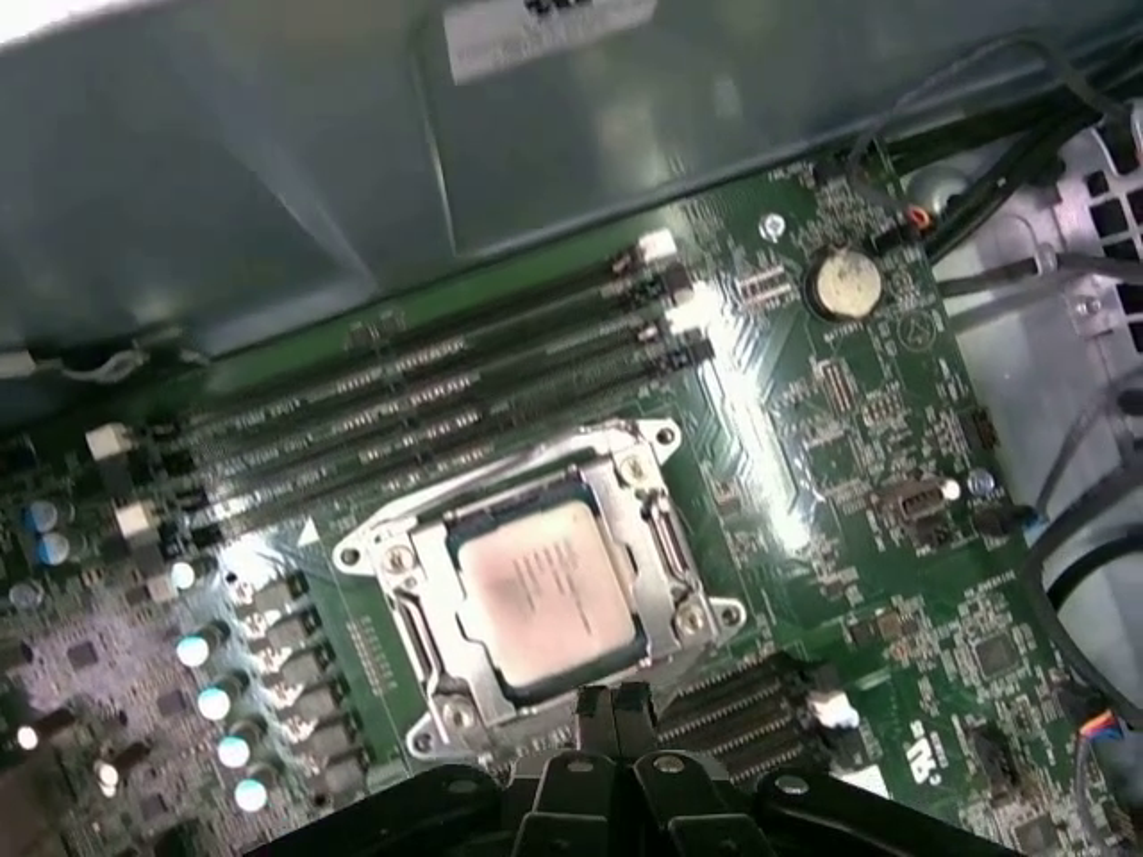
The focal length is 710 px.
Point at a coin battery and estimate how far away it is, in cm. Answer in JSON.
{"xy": [843, 284], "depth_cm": 20.5}
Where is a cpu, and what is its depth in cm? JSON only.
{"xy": [545, 599], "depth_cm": 19.3}
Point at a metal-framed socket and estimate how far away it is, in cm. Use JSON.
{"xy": [397, 616], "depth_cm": 19.2}
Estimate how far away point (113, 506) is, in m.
0.174
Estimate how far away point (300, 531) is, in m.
0.194
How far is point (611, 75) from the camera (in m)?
0.115
